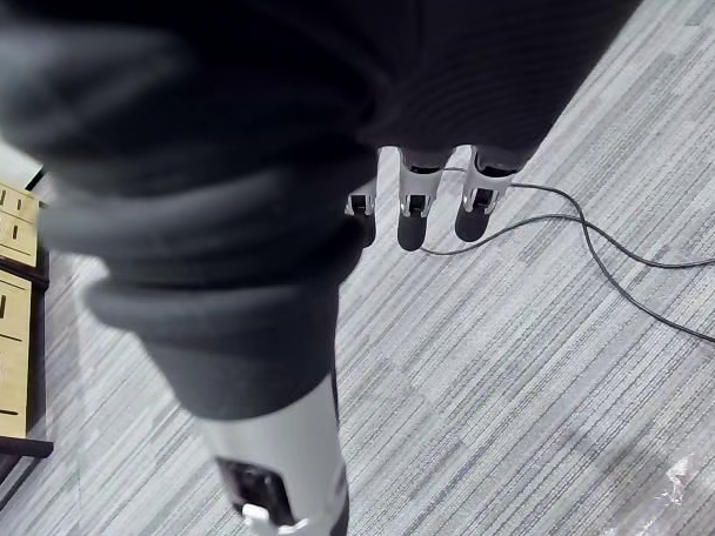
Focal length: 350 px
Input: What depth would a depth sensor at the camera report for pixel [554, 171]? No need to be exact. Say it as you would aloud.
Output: Thirty-one inches.
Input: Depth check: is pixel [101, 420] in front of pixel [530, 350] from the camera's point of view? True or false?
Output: False.
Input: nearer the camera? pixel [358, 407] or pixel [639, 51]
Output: Pixel [358, 407].
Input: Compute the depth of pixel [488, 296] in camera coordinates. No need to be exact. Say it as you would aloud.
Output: Twenty-eight inches.
